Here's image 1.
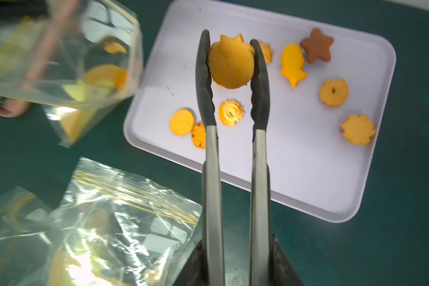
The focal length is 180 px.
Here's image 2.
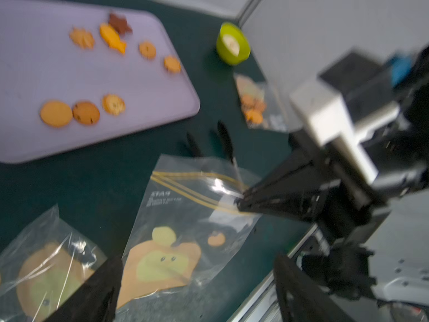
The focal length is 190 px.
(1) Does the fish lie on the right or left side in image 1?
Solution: right
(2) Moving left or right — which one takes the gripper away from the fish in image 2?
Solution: right
